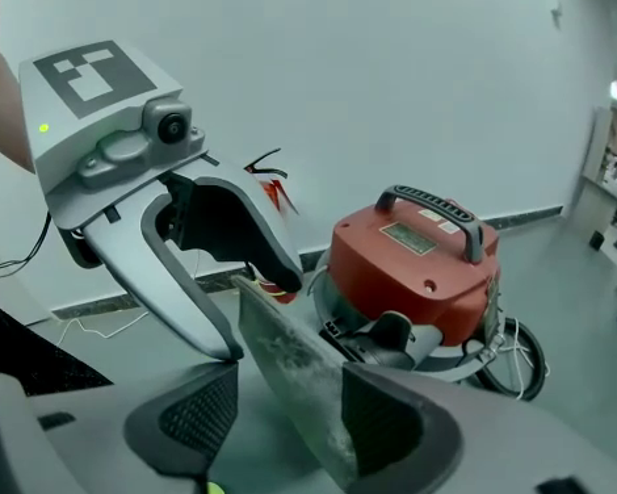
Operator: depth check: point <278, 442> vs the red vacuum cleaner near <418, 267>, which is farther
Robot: point <278, 442>
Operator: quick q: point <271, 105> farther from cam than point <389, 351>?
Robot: yes
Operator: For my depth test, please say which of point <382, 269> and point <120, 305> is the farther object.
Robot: point <120, 305>
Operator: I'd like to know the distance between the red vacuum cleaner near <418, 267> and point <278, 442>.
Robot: about 0.485 meters
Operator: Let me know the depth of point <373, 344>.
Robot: about 0.168 meters
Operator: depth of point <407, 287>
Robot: about 0.165 meters
